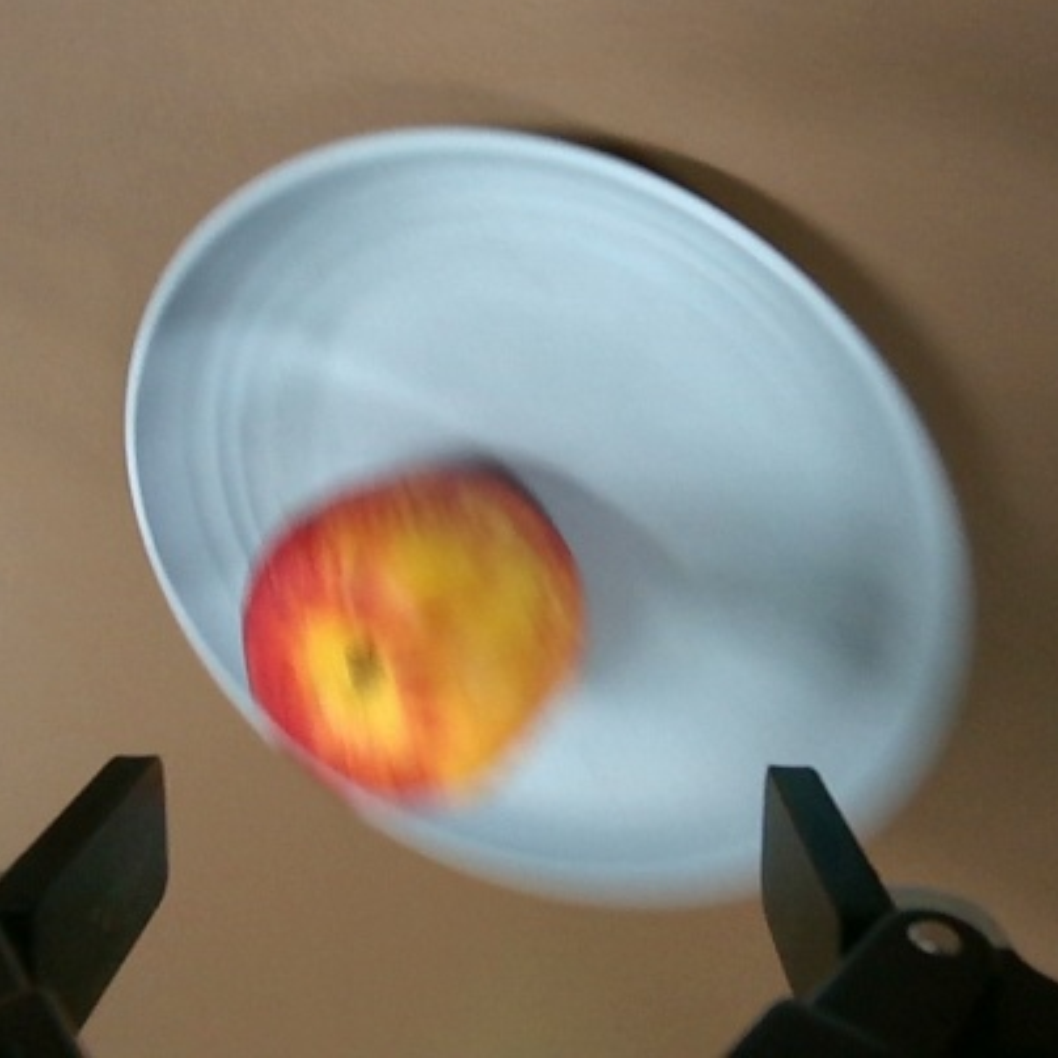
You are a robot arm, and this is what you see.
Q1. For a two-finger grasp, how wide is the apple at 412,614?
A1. 0.075m

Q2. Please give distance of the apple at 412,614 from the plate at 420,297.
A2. 0.075m

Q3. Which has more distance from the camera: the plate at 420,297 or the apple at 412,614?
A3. the plate

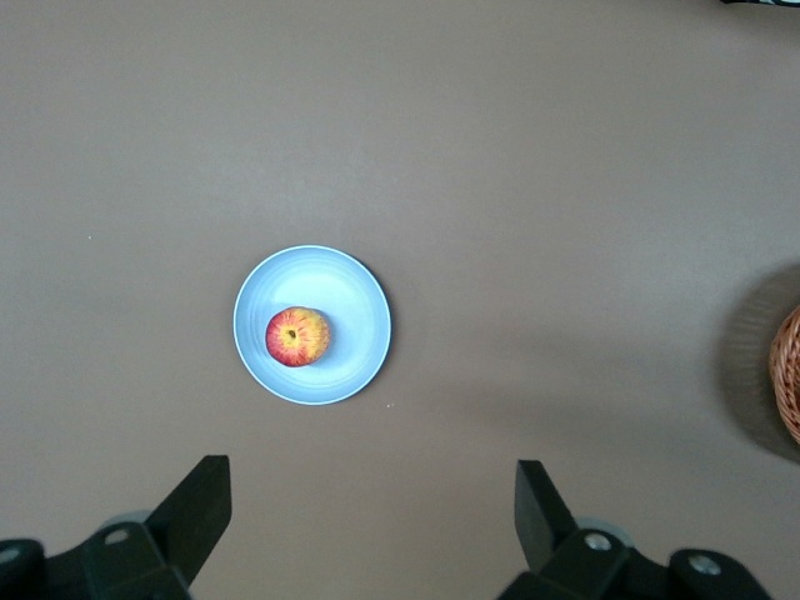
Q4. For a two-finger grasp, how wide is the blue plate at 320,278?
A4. 0.197m

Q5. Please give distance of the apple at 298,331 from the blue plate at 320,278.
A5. 0.085m

